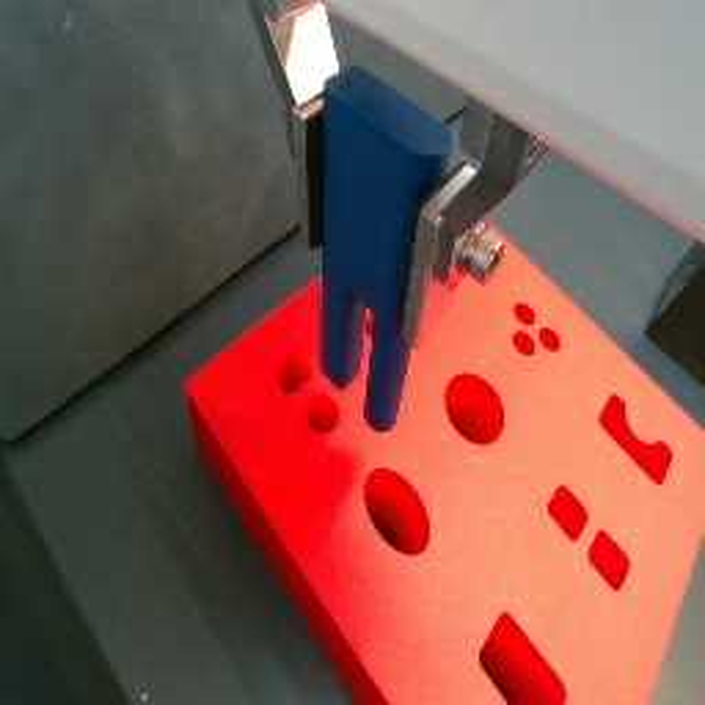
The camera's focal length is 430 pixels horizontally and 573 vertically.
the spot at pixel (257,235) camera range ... 324 millimeters.
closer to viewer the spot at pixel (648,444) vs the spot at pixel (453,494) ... The spot at pixel (453,494).
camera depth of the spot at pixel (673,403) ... 272 millimeters.
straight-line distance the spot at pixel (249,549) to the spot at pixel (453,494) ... 113 millimeters.
